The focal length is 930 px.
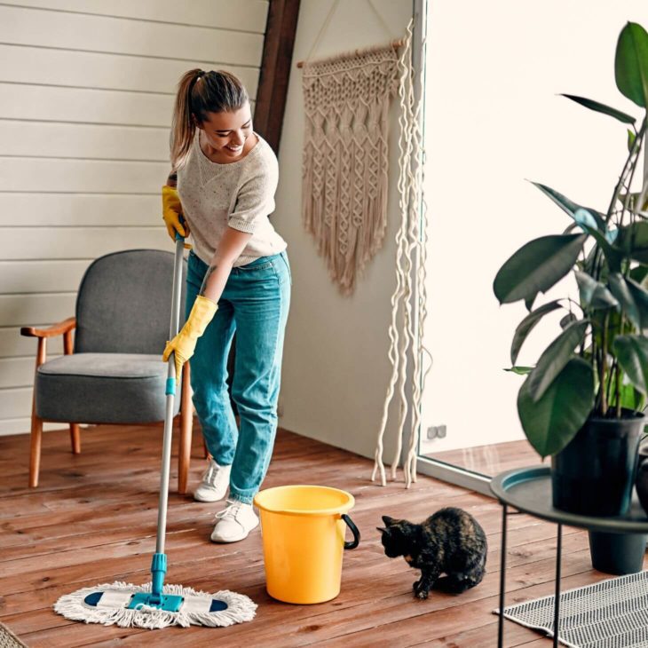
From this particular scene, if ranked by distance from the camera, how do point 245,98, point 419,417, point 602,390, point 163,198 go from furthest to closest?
point 419,417 > point 163,198 > point 245,98 > point 602,390

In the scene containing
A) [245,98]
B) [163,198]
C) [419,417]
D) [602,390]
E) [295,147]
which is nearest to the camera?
[602,390]

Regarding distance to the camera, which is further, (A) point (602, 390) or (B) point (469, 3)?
(B) point (469, 3)

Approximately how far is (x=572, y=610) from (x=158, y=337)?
1.96 meters

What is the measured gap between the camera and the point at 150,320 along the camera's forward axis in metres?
3.56

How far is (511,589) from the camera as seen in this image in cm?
230

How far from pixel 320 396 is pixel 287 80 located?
1.36m

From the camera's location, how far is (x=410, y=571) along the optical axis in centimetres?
242

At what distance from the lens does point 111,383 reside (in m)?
3.03

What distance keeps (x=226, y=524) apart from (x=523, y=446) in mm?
1094

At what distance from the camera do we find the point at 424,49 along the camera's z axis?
3270mm

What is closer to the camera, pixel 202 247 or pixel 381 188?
pixel 202 247

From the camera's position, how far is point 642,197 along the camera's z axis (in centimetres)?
146

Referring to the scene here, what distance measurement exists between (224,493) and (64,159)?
1.49 meters

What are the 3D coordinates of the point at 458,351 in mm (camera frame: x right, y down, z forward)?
(481, 100, 3309)

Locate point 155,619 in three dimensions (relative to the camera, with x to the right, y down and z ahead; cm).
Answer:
(-38, 66, 207)

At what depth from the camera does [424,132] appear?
3.33m

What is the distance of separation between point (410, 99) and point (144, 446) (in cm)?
170

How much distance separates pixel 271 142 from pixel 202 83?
1735 mm

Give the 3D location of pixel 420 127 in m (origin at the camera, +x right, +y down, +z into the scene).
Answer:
(0.34, -0.70, 3.27)

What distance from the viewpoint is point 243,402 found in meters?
2.66

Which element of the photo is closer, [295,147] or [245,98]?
[245,98]

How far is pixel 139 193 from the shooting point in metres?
3.82
